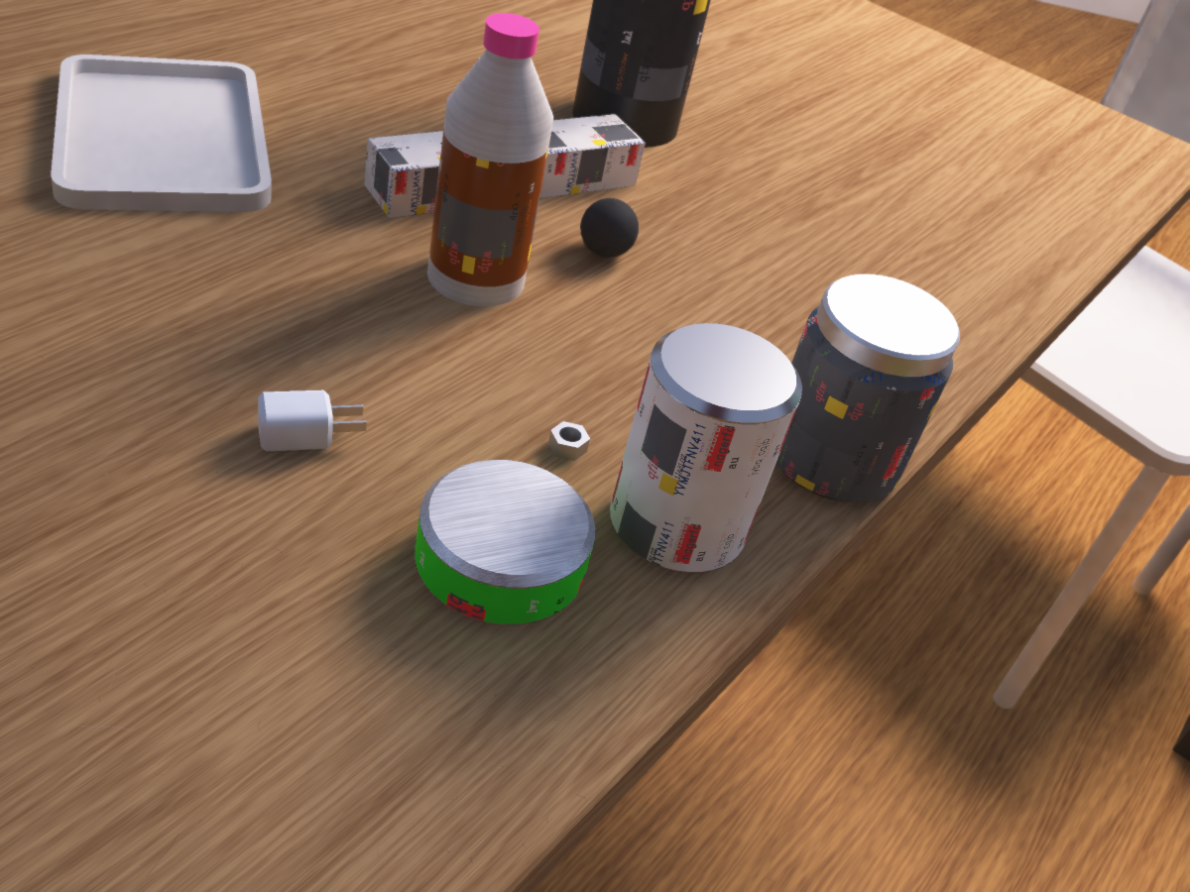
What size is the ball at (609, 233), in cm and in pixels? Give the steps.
Real size ≈ 3.9 cm
Edges: (609, 198), (609, 257)
Size in pixels = 257 − 198 = 59 px
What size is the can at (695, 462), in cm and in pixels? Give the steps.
Real size ≈ 12.6 cm
Edges: (661, 567), (741, 329)
Size in pixels = √((741 − 661)² + (567 − 329)²) = 251 px
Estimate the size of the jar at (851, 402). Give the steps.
Real size ≈ 12.5 cm
Edges: (809, 491), (909, 284)
Size in pixels = √((909 − 809)² + (491 − 284)²) = 230 px
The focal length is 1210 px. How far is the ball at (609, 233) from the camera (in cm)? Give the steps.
Depth = focal length × real size / size in pixels = 1210 × 3.9 / 59 = 80.0 cm
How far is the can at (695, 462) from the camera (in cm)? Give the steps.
Depth = focal length × real size / size in pixels = 1210 × 12.6 / 251 = 60.7 cm
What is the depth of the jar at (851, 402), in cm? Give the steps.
Depth = focal length × real size / size in pixels = 1210 × 12.5 / 230 = 65.8 cm
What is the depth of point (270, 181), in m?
0.797
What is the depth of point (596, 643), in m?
0.574
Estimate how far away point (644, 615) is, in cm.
59.2
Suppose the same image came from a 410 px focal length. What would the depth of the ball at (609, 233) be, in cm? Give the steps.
Depth = focal length × real size / size in pixels = 410 × 3.9 / 59 = 27.1 cm
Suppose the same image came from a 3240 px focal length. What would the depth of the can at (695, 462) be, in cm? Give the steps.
Depth = focal length × real size / size in pixels = 3240 × 12.6 / 251 = 162.6 cm
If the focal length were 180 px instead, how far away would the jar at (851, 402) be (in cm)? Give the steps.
Depth = focal length × real size / size in pixels = 180 × 12.5 / 230 = 9.8 cm
